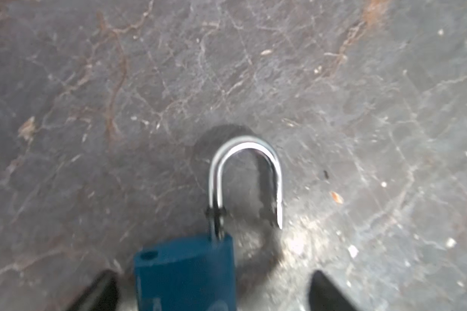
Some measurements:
distance, fingertips to the padlock @ (184, 300) - 1.1 centimetres
